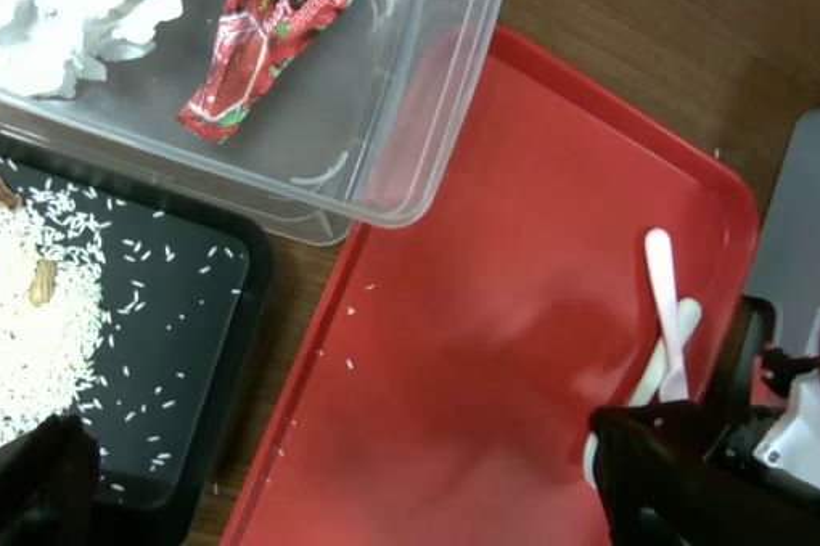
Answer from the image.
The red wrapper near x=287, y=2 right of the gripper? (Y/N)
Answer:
N
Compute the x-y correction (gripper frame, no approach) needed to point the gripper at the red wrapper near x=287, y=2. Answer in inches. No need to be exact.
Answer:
Aligning the claw with the red wrapper near x=287, y=2 in the gripper's own frame takes 1 in left and 3 in up.
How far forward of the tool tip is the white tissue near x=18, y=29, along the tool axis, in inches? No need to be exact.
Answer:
8 in along the approach axis.
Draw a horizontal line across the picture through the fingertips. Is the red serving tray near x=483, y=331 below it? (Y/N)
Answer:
N.
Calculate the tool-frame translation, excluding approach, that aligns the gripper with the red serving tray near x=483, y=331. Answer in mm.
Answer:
The gripper should go 91 mm right and 124 mm down.
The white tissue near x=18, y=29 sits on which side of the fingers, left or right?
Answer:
Confirmed: left.
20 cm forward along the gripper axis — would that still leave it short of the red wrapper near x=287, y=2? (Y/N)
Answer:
Y
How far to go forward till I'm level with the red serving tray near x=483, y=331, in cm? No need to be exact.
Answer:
Estimated 22 cm.
